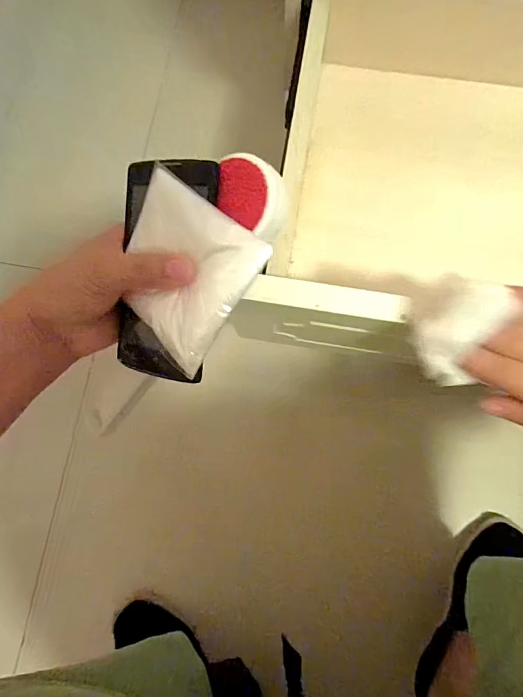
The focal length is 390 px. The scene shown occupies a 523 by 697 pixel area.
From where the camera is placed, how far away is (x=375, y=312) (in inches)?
10.39

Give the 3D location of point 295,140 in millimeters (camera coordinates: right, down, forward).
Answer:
(27, -170, 318)

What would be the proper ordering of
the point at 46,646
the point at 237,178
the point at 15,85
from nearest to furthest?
1. the point at 237,178
2. the point at 46,646
3. the point at 15,85

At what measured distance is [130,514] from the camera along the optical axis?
0.571m

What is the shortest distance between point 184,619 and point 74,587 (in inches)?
6.04

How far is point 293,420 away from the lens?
2.083 ft

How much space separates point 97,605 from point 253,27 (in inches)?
34.53

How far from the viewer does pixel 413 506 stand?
552 mm

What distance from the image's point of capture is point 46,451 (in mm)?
502

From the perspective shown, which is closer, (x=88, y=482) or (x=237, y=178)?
(x=237, y=178)

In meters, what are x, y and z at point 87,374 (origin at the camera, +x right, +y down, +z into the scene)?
(-0.236, 0.035, 0.529)

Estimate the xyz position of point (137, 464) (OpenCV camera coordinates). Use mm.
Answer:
(-188, 175, 586)

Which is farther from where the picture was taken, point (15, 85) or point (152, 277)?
point (15, 85)

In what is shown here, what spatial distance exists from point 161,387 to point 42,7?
59.9 cm

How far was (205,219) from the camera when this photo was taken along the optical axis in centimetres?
21.1

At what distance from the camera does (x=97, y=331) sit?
0.253m

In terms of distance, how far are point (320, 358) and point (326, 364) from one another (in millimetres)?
13

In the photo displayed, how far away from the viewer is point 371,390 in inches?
23.75

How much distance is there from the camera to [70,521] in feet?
1.721

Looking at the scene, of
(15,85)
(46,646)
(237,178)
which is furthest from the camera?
(15,85)

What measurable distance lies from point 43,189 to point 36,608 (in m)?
0.643

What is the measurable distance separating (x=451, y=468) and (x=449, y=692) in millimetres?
249

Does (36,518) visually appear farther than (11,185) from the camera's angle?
No
